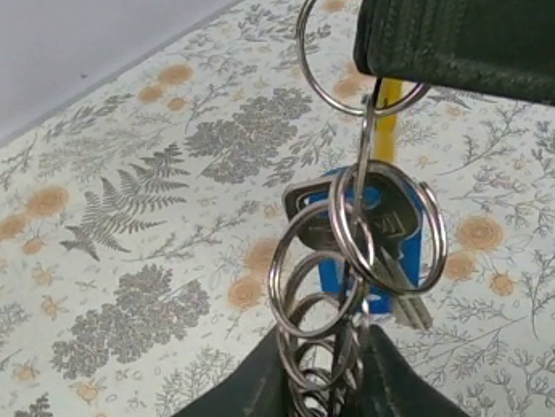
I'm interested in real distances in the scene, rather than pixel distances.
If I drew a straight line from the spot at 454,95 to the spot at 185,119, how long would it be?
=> Roughly 286 mm in a straight line.
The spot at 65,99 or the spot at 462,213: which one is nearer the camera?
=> The spot at 462,213 is nearer.
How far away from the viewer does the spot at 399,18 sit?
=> 91 mm from the camera.
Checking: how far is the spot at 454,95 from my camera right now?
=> About 656 mm from the camera.
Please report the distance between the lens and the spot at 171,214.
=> Maybe 595 mm.
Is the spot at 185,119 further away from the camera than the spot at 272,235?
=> yes
